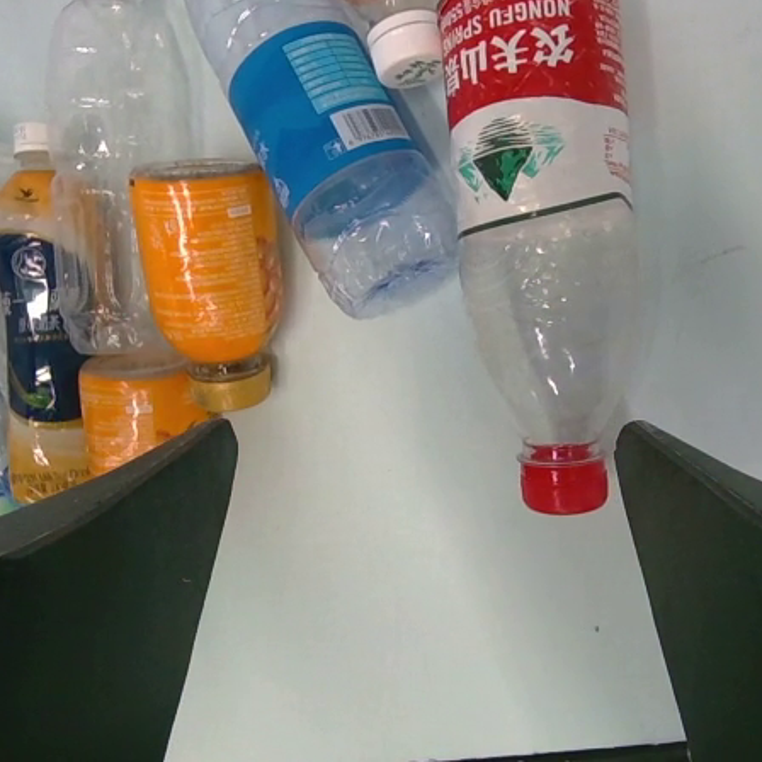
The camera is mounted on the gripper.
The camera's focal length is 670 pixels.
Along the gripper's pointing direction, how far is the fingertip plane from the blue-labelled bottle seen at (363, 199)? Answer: 12.1 cm
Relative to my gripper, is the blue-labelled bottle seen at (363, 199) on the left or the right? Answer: left
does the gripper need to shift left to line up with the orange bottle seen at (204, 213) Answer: yes
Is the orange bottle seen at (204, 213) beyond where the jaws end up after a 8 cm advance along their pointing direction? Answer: yes
